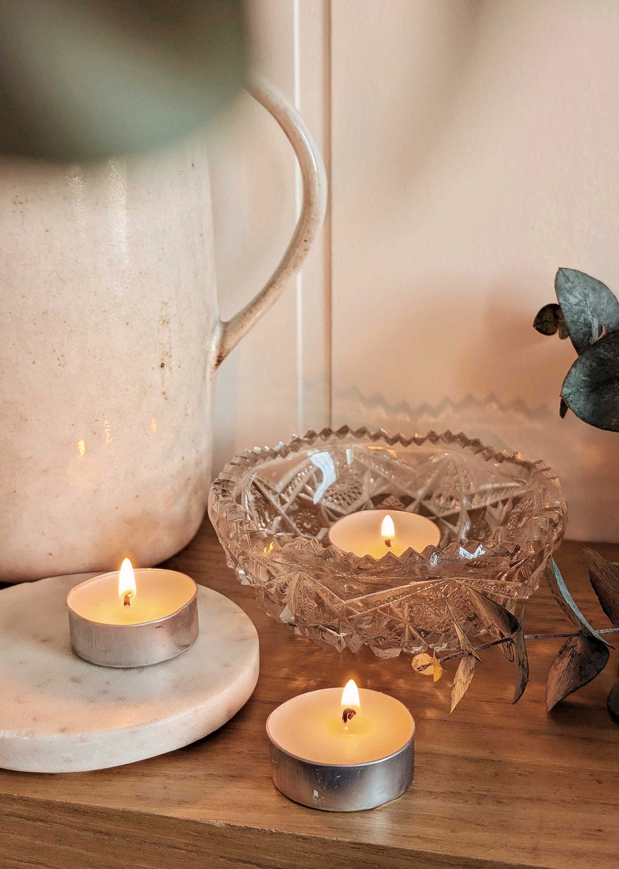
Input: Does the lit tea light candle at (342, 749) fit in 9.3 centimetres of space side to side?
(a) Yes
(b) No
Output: (a)
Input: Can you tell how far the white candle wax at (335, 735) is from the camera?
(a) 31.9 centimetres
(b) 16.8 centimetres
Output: (a)
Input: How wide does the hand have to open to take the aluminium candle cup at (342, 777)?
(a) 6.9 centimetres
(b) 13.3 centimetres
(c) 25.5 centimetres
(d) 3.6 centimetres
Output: (d)
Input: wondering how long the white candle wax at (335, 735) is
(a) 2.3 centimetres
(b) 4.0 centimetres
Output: (b)
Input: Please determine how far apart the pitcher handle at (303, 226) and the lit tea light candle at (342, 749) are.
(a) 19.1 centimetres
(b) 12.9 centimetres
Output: (a)
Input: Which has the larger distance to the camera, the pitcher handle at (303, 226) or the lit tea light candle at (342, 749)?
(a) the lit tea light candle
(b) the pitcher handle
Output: (b)
